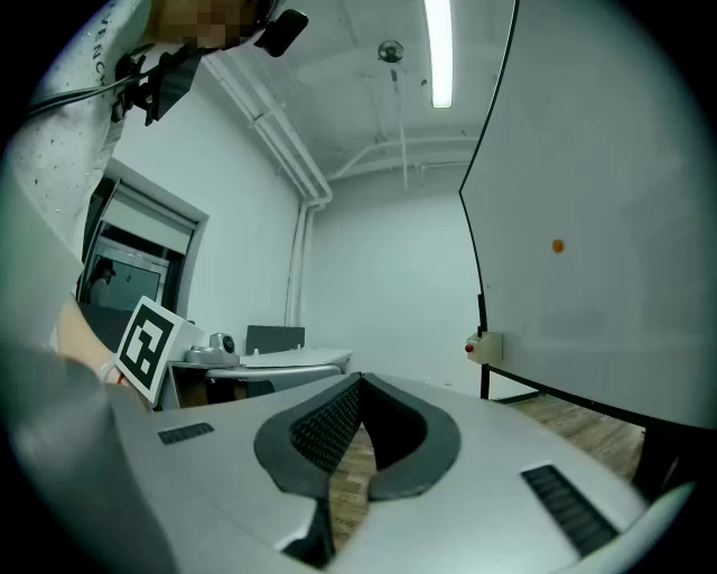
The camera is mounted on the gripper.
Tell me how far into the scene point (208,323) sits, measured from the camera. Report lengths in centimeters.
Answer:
113 centimeters
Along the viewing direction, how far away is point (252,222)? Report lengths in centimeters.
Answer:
161 centimeters
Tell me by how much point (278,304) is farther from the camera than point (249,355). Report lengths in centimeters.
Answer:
62 centimeters
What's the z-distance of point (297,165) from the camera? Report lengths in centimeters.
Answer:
177 centimeters
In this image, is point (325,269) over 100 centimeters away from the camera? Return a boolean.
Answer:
true
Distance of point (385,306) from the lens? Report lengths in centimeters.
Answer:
211 centimeters
